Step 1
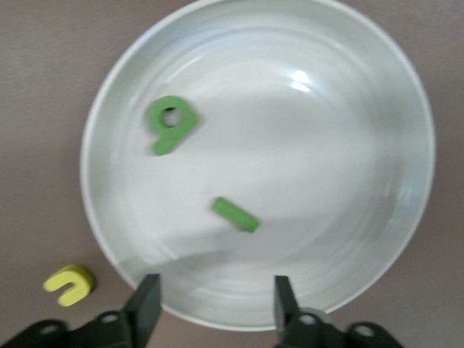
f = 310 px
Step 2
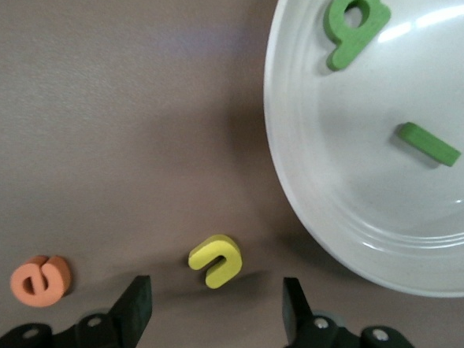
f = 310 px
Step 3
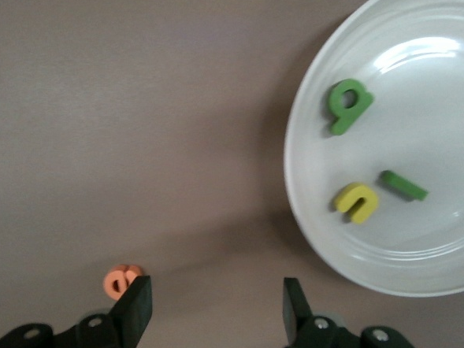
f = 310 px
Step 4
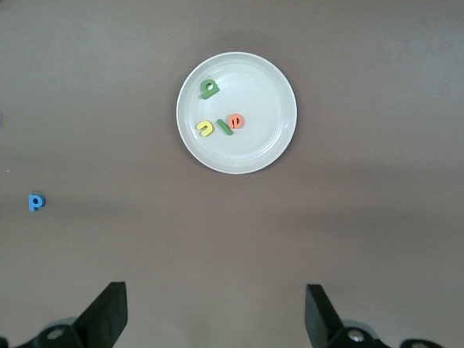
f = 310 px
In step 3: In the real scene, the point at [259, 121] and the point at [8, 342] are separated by 6.3 inches, point to point.
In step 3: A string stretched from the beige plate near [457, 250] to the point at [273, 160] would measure 5.8 inches.
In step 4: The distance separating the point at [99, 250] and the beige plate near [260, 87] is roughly 17.3 inches.
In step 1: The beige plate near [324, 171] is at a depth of 7.6 inches.
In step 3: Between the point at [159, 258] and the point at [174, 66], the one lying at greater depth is the point at [159, 258].
